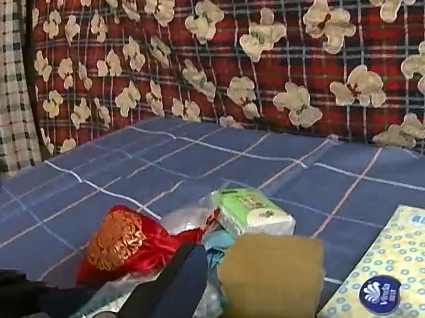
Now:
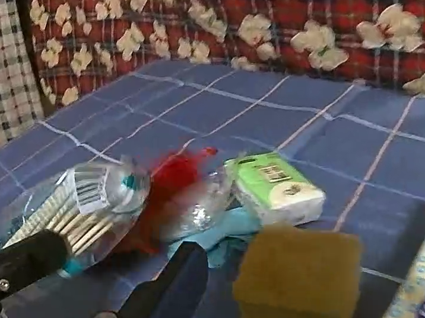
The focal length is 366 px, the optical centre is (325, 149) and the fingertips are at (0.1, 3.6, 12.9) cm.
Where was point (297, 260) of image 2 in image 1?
[268, 256]
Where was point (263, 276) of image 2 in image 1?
[240, 271]
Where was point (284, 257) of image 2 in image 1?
[257, 255]
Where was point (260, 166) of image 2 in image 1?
[241, 196]
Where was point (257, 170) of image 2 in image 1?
[238, 199]
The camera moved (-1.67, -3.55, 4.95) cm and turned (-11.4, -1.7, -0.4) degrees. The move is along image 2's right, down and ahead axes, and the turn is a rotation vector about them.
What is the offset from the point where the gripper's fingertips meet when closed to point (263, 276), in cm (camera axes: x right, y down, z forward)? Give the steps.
Same point in image 1: (240, 271)
Lens distortion: noticeable, but triangulation still works here
With the camera's turn undone = (240, 271) rotated by (11.4, 1.7, 0.4) degrees = (254, 193)
Parallax in y = 193 - 276 = -83 px
Pixels from centre = 193 - 149 = 44 px
Depth = (focal length × move down - pixels from centre × move ahead) / parallax = (366 × (-3.55) - 44 × 4.95) / (-83) = (-1299.3 - 217.8) / (-83) = -1517.1 / (-83) = 18.3 cm
Right of the camera ≈ -3.2 cm
Down from the camera ≈ 6.7 cm
Offset = (right, down, depth) - fingertips = (-3.2, 6.7, 18.3) - (0.1, 3.6, 12.9) = (-3.3, 3.1, 5.4) cm
Between the fingers? no
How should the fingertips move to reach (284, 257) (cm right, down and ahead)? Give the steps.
Same point in image 1: (257, 255)
Lens distortion: small
With the camera's turn undone = (257, 255) rotated by (11.4, 1.7, 0.4) degrees = (270, 179)
Parallax in y = 179 - 257 = -78 px
Pixels from centre = 179 - 149 = 30 px
Depth = (focal length × move down - pixels from centre × move ahead) / parallax = (366 × (-3.55) - 30 × 4.95) / (-78) = (-1299.3 - 148.5) / (-78) = -1447.8 / (-78) = 18.6 cm
Right of the camera ≈ -2.2 cm
Down from the camera ≈ 5.8 cm
Offset = (right, down, depth) - fingertips = (-2.2, 5.8, 18.6) - (0.1, 3.6, 12.9) = (-2.3, 2.2, 5.7) cm
Between the fingers? no
